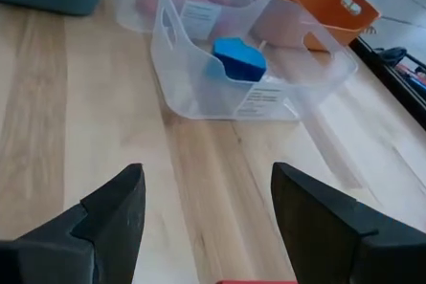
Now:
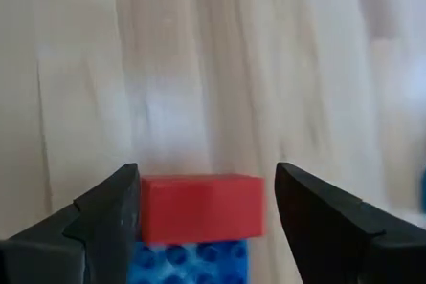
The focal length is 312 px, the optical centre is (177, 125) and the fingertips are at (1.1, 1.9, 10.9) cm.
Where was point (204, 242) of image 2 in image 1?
out of view
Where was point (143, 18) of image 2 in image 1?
[190, 179]
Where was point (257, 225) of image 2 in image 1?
out of view
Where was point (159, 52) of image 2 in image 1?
[203, 199]
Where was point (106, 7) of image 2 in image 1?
[168, 173]
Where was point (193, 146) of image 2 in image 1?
[243, 273]
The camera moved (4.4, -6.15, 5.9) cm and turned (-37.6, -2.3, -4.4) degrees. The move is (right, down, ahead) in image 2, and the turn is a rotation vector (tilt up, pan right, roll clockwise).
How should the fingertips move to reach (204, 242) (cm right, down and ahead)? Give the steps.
In image 1: out of view, so can't triangulate
Estimated depth ≈ 15.2 cm
Right of the camera = (x - centre x) × depth / focal length = (204 - 177) × 15.2 / 312 = 1.3 cm
Down from the camera = (y - centre y) × depth / focal length = (242 - 125) × 15.2 / 312 = 5.7 cm
Offset = (right, down, depth) - fingertips = (1.3, 5.7, 15.2) - (1.1, 1.9, 10.9) = (0.2, 3.8, 4.3) cm
Between the fingers? no
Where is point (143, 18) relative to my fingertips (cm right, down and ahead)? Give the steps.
In image 1: (190, 179)
Lens distortion: small
Without the rotation = (190, 179) rotated by (37.6, 2.3, 4.4) degrees = (209, -38)
Parallax in x = 209 - 143 = 66 px
Pixels from centre = 209 - 177 = 32 px
Depth = (focal length × move right - pixels from centre × move ahead) / parallax = (312 × 4.4 - 32 × 5.9) / 66 = (1372.8 - 188.8) / 66 = 1184 / 66 = 17.9 cm
Right of the camera = (x - centre x) × depth / focal length = (143 - 177) × 17.9 / 312 = -2.0 cm
Down from the camera = (y - centre y) × depth / focal length = (18 - 125) × 17.9 / 312 = -6.1 cm
Offset = (right, down, depth) - fingertips = (-2.0, -6.1, 17.9) - (1.1, 1.9, 10.9) = (-3.1, -8.0, 7.0) cm
Between the fingers? no
